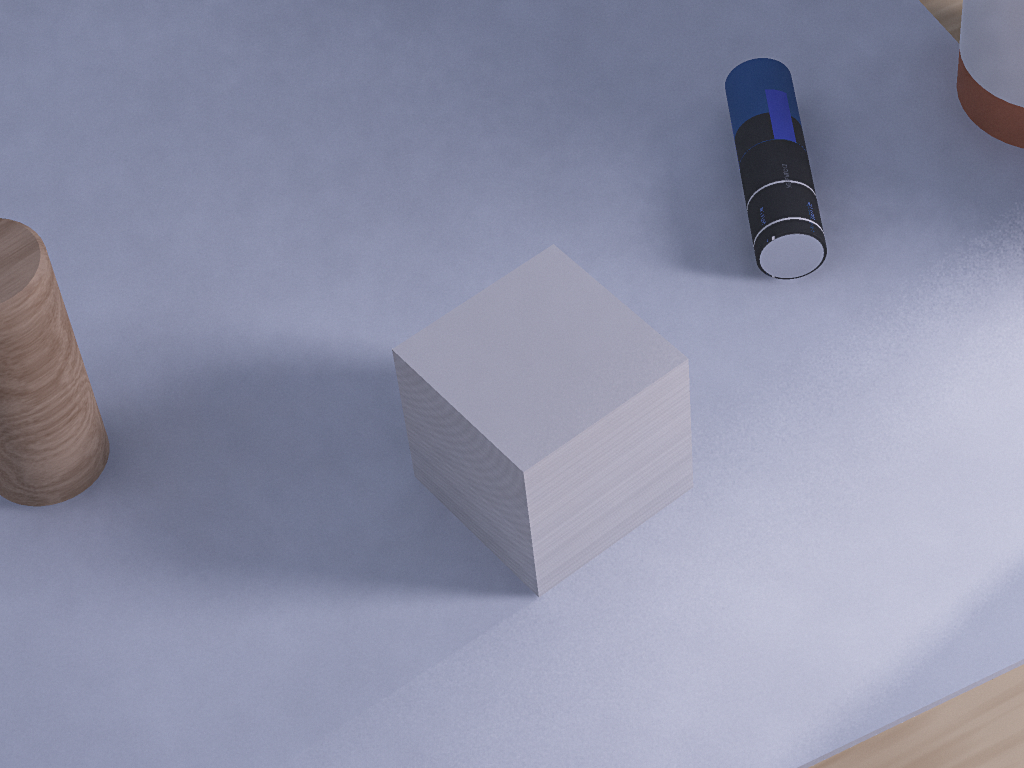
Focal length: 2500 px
**The surface at (599, 515) and the surface at (628, 11): which of them is farther from the lens?**
The surface at (628, 11), it's more distant.

**Are the camera and the surface at (551, 539) separated by more than 200 mm?**
yes

**Can you tell how far the battery located at (775, 169) is from the camera? Give it in mm.**
Somewhere near 646 mm.

**Guess how far the surface at (645, 721) is from the lens. Give it in mm.**
The camera is 564 mm from the surface at (645, 721).

**What depth would a depth sensor at the camera report for the surface at (410, 424)? Give it in mm.**
Roughly 595 mm.

**How far does the surface at (976, 302) lie from the point of view of this shot? Give it in mm.**
The depth is 636 mm.

**Q: distance between the battery located at (775, 169) and the surface at (410, 424)? Give it in mm.**
About 124 mm.

